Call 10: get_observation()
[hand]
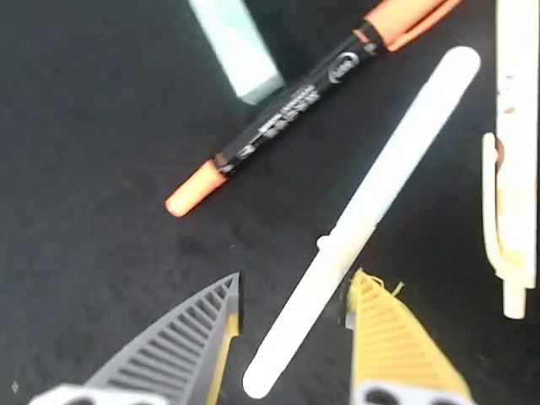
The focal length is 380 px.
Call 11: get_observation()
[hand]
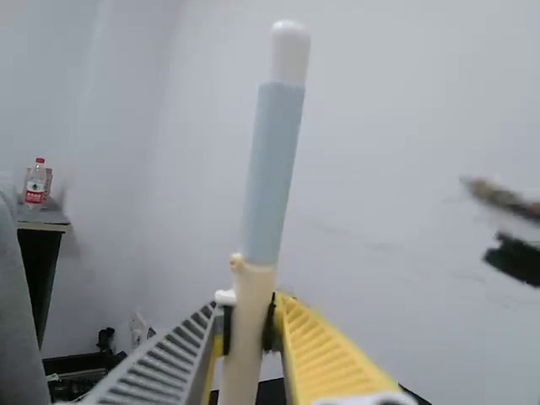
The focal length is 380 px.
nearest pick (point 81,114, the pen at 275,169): the pen at 275,169
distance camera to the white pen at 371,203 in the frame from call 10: 14 centimeters
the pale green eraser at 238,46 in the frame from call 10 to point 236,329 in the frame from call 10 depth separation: 3 centimeters
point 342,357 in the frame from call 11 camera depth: 11 centimeters
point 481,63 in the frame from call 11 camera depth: 53 centimeters
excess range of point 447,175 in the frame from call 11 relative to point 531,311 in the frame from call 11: 8 centimeters
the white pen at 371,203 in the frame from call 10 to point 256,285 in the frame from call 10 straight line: 6 centimeters
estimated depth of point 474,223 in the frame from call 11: 54 centimeters
